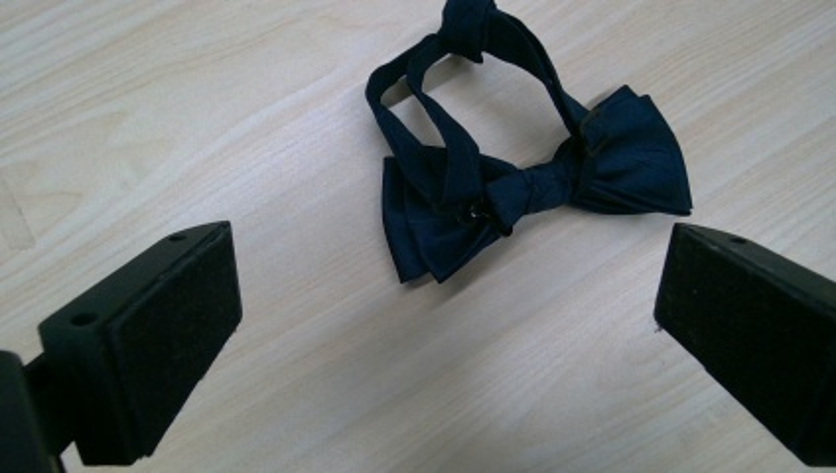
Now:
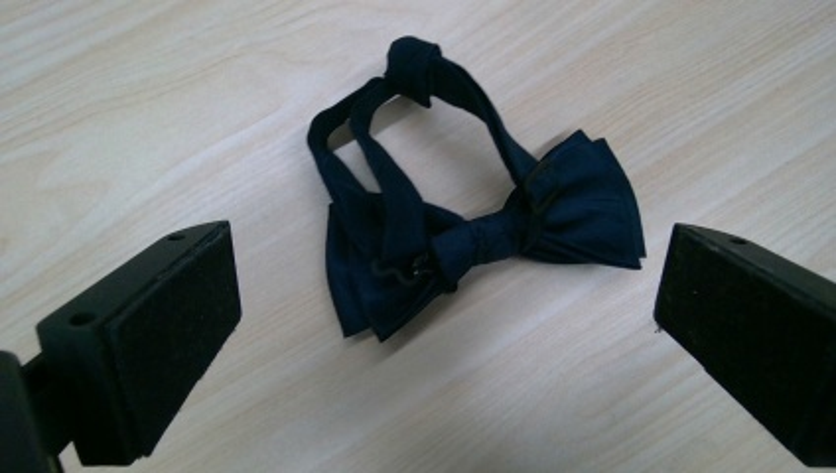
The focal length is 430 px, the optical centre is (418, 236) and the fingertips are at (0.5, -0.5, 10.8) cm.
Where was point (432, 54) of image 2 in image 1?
[488, 7]
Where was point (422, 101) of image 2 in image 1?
[475, 57]
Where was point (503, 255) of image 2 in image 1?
[555, 203]
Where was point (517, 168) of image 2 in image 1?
[572, 115]
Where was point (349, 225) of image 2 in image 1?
[409, 174]
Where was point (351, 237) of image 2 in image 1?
[413, 183]
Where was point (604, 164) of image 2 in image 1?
[650, 118]
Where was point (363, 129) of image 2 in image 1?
[418, 86]
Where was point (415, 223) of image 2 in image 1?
[472, 171]
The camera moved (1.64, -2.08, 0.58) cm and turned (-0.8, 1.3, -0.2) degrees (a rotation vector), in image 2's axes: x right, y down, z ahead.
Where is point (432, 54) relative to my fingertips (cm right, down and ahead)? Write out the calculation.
In image 1: (488, 7)
Lens distortion: small
Without the rotation = (488, 7) rotated by (0.8, -1.3, 0.2) degrees = (479, 0)
Shift in y = 0 - 54 = -54 px
Pixels from centre = 0 - 236 = -236 px
Depth = (focal length * move down - pixels from centre * move ahead) / shift = (430 * (-2.08) - (-236) * 0.58) / (-54) = (-894.4 - (-136.88)) / (-54) = -757.52 / (-54) = 14.0 cm
Right of the camera = (x - centre x) * depth / focal length = (432 - 418) * 14.0 / 430 = 0.5 cm
Down from the camera = (y - centre y) * depth / focal length = (54 - 236) * 14.0 / 430 = -5.9 cm
From the fingertips = (right, down, depth) - fingertips = (0.5, -5.9, 14.0) - (0.5, -0.5, 10.8) = (0.0, -5.4, 3.2) cm
Between the fingers? no
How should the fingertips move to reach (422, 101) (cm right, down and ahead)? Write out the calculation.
In image 1: (475, 57)
Lens distortion: small
Without the rotation = (475, 57) rotated by (0.8, -1.3, 0.2) degrees = (466, 51)
Shift in y = 51 - 101 = -50 px
Pixels from centre = 51 - 236 = -185 px
Depth = (focal length * move down - pixels from centre * move ahead) / shift = (430 * (-2.08) - (-185) * 0.58) / (-50) = (-894.4 - (-107.3)) / (-50) = -787.1 / (-50) = 15.7 cm
Right of the camera = (x - centre x) * depth / focal length = (422 - 418) * 15.7 / 430 = 0.1 cm
Down from the camera = (y - centre y) * depth / focal length = (101 - 236) * 15.7 / 430 = -4.9 cm
From the fingertips = (right, down, depth) - fingertips = (0.1, -4.9, 15.7) - (0.5, -0.5, 10.8) = (-0.4, -4.4, 4.9) cm
Between the fingers? no
